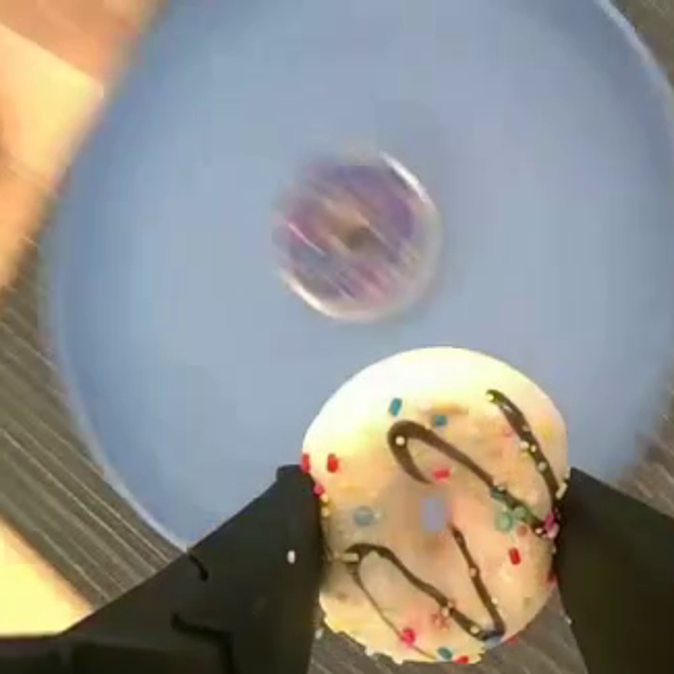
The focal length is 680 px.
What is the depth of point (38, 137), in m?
0.267
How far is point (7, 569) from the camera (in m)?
0.262
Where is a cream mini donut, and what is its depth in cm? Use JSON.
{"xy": [436, 438], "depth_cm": 9.7}
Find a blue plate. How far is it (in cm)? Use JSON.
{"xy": [509, 94], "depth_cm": 19.6}
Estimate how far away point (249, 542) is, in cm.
7.8
